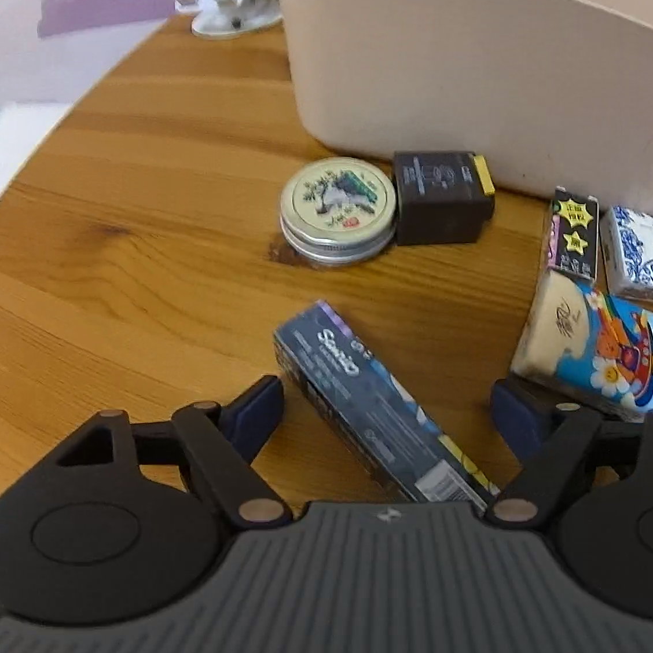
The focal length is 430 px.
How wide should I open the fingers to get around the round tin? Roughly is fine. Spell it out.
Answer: five centimetres
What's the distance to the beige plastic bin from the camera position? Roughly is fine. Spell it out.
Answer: fourteen centimetres
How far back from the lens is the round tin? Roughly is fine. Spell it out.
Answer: nineteen centimetres
